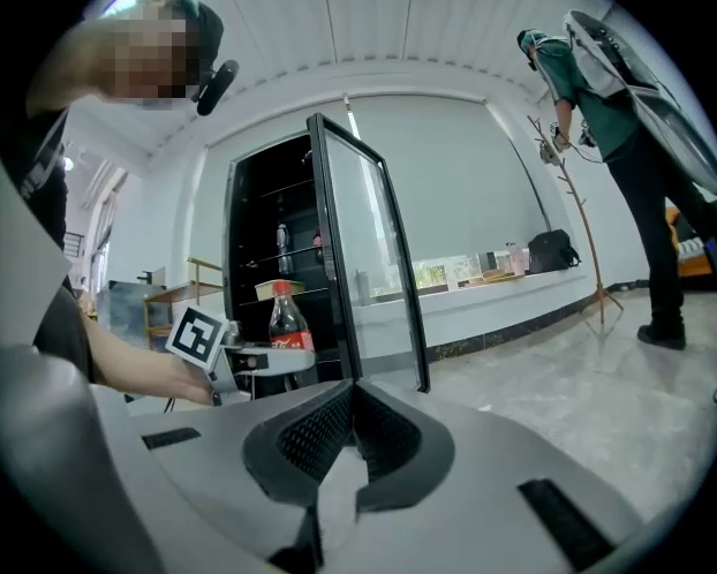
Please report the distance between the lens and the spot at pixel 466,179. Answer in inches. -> 47.7 inches
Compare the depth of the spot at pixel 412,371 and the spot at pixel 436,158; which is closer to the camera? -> the spot at pixel 412,371
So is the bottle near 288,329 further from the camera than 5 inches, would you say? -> yes
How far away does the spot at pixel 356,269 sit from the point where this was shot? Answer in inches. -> 18.0 inches
